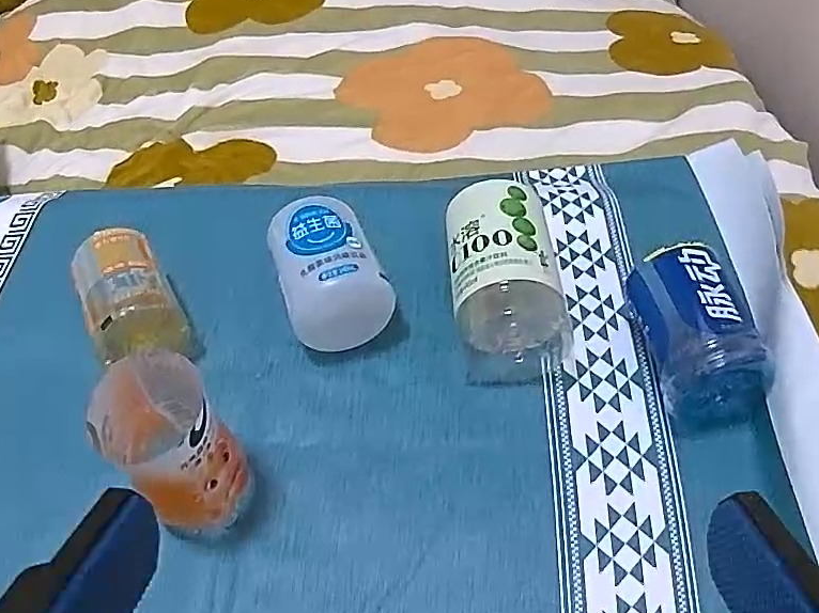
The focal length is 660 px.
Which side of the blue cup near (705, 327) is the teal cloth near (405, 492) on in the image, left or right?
left
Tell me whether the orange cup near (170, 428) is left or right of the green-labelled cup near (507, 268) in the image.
left
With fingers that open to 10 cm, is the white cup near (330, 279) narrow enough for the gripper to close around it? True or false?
True.
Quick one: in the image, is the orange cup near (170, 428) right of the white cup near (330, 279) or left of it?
left
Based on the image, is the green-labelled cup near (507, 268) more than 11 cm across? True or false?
False.
